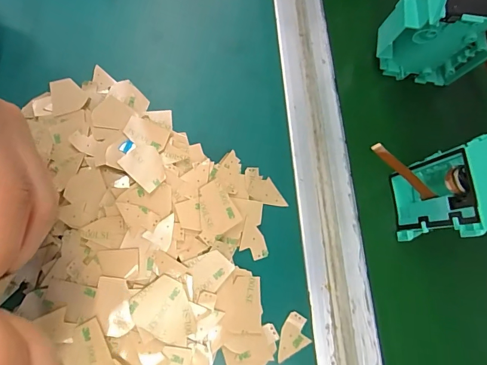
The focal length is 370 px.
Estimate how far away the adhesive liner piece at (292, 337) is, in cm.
21.2
